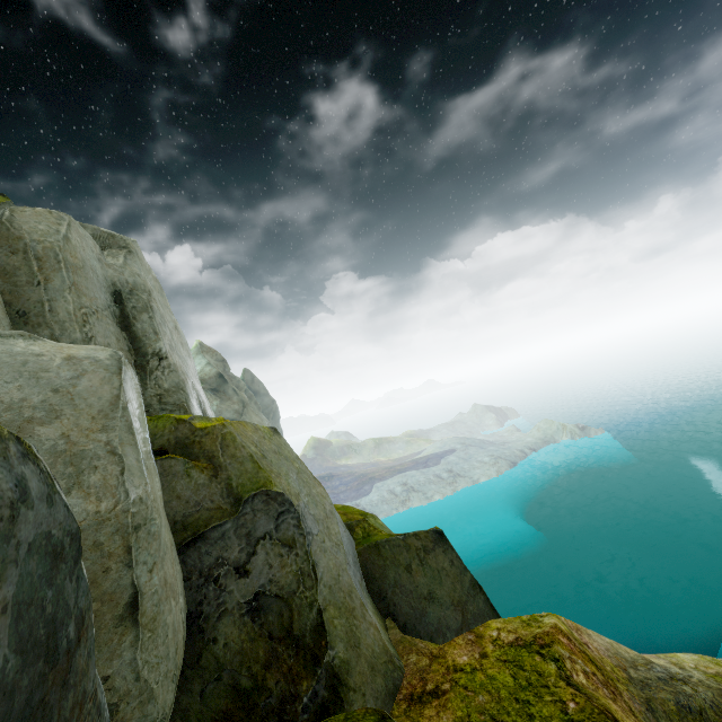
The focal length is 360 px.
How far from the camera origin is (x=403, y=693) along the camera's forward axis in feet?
23.8

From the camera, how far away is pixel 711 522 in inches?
1683

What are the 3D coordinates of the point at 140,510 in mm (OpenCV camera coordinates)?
(-2537, 1719, 4152)

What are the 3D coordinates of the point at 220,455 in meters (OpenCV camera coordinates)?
(-3.29, 2.21, 8.47)

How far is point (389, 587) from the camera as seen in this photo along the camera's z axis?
10.4m

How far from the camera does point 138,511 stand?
4.12 metres

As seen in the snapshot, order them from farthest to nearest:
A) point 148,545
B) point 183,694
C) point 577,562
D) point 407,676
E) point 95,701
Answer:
point 577,562 → point 407,676 → point 183,694 → point 148,545 → point 95,701

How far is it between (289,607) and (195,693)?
2031 mm

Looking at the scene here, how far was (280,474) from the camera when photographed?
923cm

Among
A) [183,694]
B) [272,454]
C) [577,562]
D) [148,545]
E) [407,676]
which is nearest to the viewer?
[148,545]

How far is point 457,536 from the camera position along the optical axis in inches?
1603

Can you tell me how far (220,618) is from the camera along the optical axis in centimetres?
696

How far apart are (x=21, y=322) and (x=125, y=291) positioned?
3592 millimetres

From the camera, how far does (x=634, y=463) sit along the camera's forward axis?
5494 cm

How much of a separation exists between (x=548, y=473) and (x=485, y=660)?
57828 mm

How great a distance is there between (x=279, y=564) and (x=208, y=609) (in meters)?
1.55

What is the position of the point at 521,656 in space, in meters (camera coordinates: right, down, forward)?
(3.29, 6.03, 7.38)

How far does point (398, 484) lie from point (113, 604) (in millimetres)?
52895

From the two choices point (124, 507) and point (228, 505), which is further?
point (228, 505)

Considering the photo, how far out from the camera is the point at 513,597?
118 feet

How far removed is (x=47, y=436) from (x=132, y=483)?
3.34 feet

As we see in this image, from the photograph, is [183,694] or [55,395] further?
[183,694]

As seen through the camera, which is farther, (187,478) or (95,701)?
(187,478)
